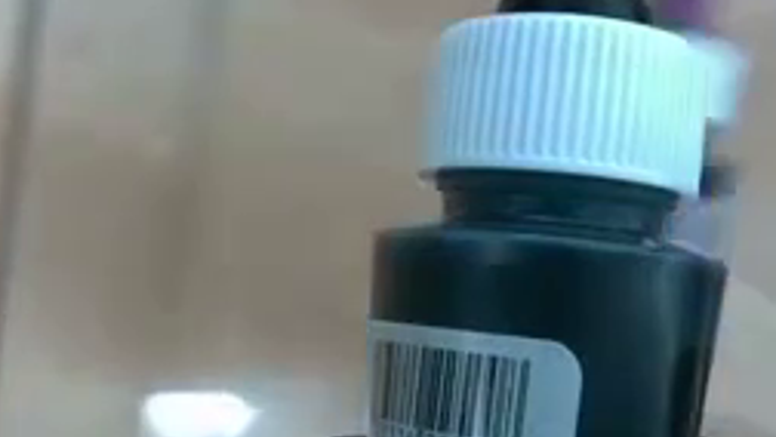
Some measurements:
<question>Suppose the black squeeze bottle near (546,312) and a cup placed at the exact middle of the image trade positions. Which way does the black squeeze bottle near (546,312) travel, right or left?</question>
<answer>Left.</answer>
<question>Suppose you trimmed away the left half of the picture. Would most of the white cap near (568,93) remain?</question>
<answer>Yes.</answer>
